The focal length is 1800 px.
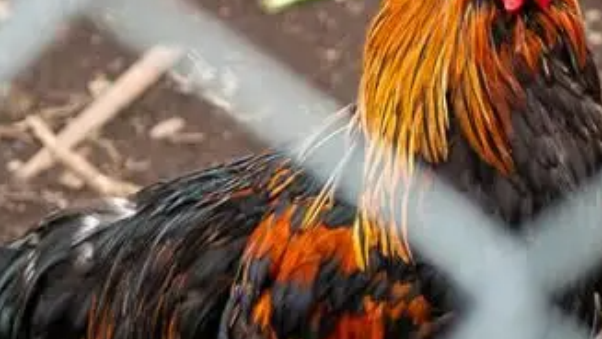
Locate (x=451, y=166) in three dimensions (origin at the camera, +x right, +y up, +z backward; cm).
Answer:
(19, 0, -229)

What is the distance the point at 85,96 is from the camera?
399cm

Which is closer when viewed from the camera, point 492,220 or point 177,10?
point 492,220

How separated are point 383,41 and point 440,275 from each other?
1.03ft

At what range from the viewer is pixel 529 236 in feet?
7.51

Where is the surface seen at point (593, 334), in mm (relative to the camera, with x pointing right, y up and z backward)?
(406, -228, -2477)

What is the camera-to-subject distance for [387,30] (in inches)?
92.0

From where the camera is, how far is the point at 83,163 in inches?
148

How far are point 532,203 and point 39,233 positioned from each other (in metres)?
0.78

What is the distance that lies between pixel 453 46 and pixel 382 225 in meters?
0.24

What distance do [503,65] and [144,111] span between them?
178 centimetres

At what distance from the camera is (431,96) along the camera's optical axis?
2266mm

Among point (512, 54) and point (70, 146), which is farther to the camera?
point (70, 146)

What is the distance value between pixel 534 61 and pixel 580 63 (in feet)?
0.37

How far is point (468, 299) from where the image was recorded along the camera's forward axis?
7.53ft

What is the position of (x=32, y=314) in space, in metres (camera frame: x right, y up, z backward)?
(-0.39, -0.21, -2.59)

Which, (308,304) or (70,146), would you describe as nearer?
(308,304)

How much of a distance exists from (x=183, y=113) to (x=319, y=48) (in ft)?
1.17

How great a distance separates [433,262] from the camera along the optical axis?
2.28m

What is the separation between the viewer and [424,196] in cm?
228

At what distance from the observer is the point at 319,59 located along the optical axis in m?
4.02
